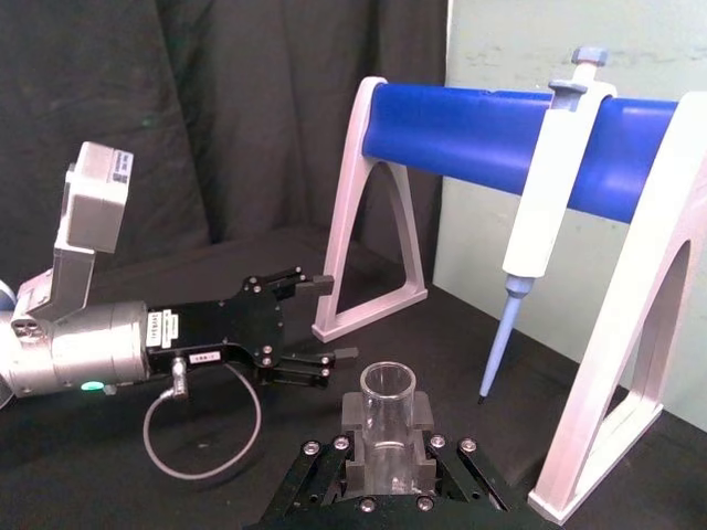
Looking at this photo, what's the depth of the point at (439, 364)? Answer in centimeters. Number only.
46.3
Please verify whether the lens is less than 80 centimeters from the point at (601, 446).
Yes
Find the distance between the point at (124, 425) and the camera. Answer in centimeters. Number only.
39.0
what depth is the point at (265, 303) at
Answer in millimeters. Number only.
345
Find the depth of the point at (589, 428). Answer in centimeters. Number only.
27.6
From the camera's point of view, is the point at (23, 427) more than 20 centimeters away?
Yes
